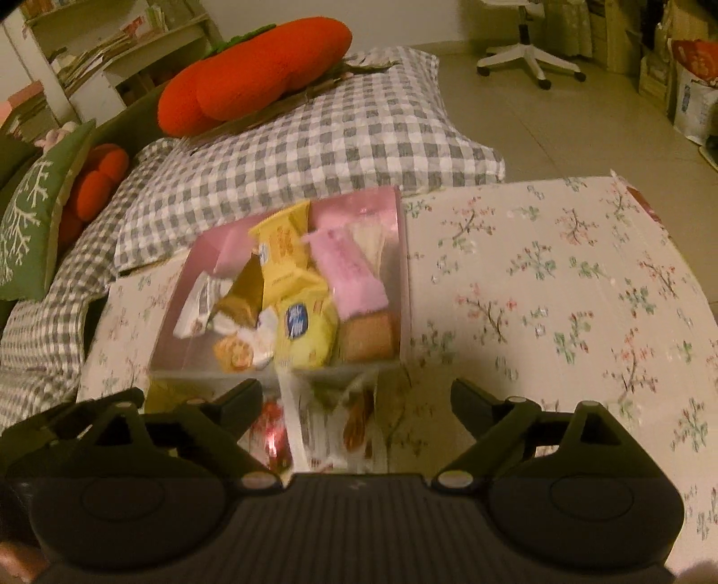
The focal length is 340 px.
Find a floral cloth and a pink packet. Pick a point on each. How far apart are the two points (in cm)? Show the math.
Floral cloth: at (552, 293), depth: about 25.8 cm
Pink packet: at (357, 290), depth: about 25.4 cm
Gap in the image plane: about 17.1 cm
Depth gap = 25.8 - 25.4 = 0.4 cm
Distance = sqrt(gap in the image plane^2 + depth gap^2) = sqrt(17.1^2 + 0.4^2) = 17.1 cm
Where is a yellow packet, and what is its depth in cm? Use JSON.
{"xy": [308, 315], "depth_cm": 27.4}
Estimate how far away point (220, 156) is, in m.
0.44
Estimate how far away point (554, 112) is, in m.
1.01
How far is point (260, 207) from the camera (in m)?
0.41
